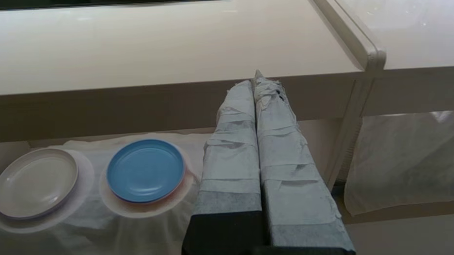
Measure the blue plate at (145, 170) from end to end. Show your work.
Actual size ≈ 18.7 cm
Edge pixels: (110, 188), (180, 153)
Apparent size = √((180 − 110)² + (188 − 153)²) = 78 px
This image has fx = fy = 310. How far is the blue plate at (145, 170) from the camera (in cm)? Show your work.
Depth = focal length × actual size ÷ apparent size = 310 × 18.7 ÷ 78 = 74.3 cm
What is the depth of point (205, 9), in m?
0.589
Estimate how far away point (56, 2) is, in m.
0.613
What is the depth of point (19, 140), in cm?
46.4
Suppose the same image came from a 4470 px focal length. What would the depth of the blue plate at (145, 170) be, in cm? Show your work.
Depth = focal length × actual size ÷ apparent size = 4470 × 18.7 ÷ 78 = 1071.7 cm
